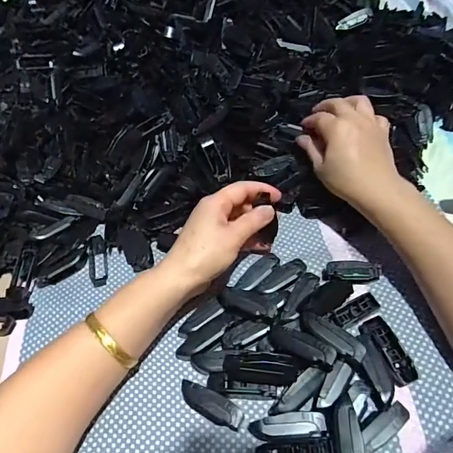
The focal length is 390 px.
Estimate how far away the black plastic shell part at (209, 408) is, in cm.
30.8
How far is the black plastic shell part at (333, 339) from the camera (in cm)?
31.0
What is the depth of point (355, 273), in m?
0.351
